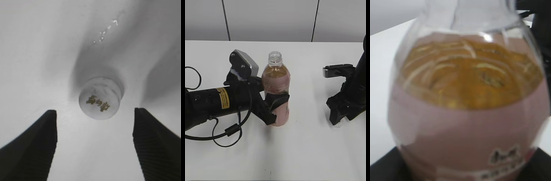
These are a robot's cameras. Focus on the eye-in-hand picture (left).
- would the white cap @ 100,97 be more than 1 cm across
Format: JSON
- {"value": true}
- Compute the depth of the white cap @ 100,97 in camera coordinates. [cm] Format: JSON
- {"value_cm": 12.4}
